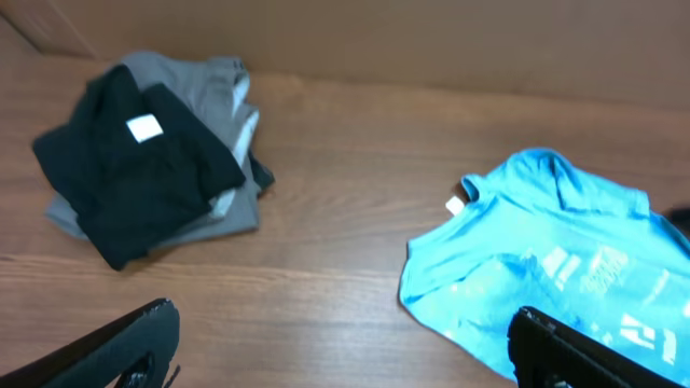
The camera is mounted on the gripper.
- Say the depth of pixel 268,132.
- 60.9 centimetres
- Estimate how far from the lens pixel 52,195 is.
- 52.4 centimetres
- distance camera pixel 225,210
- 48.3 centimetres
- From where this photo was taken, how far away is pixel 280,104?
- 63.7 centimetres
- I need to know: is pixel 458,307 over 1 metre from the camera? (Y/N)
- N
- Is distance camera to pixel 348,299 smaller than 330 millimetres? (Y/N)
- N
